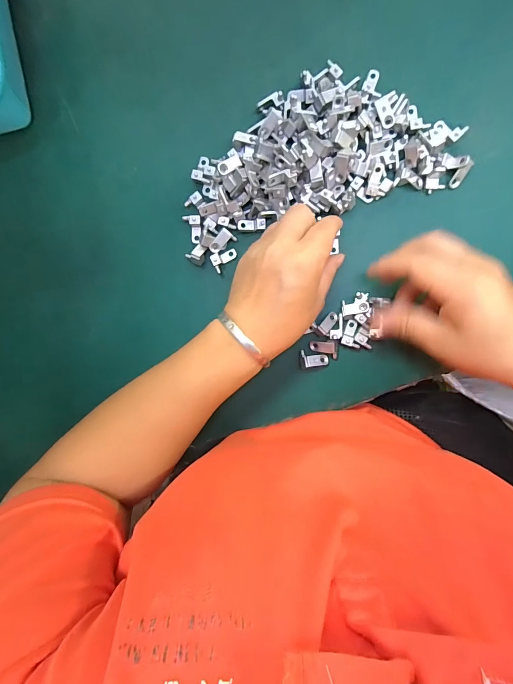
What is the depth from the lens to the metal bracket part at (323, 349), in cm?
30.4
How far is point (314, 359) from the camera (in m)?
0.298
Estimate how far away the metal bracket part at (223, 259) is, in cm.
30.9
